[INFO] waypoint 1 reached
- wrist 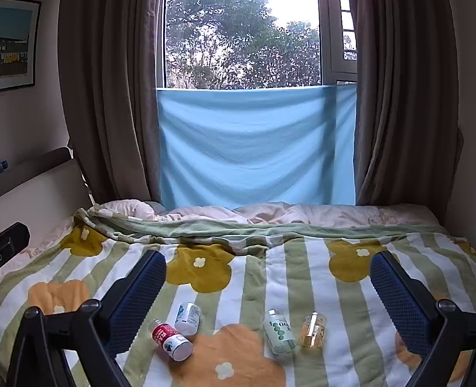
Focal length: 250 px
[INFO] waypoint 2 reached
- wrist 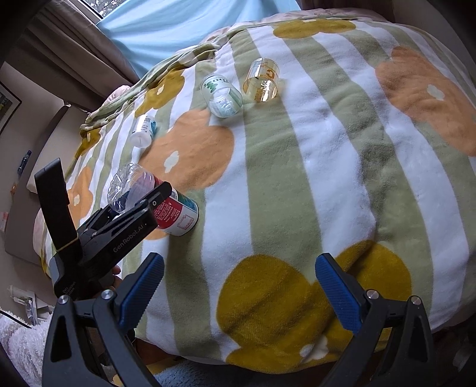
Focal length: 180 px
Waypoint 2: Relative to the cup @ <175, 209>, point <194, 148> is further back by ninety-five millimetres.
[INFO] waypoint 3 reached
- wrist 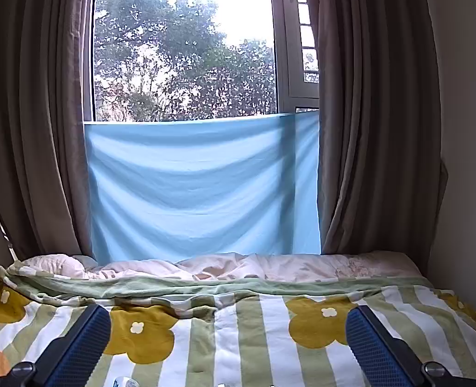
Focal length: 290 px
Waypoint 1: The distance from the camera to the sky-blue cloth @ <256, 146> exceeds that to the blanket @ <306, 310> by six hundred forty-four millimetres.
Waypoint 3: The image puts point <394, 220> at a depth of one thousand one hundred forty millimetres.
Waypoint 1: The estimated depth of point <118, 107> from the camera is one thousand seventy-three millimetres.
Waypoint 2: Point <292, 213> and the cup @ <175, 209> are one hundred forty-three millimetres apart.
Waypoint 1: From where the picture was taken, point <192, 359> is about four hundred ninety-six millimetres away.
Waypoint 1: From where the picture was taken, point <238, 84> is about one thousand one hundred eighty-seven millimetres away.
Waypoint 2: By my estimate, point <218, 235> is two hundred thirty millimetres from the camera.
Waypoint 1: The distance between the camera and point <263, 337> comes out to five hundred fifty-one millimetres.
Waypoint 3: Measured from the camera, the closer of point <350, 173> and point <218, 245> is point <350, 173>.
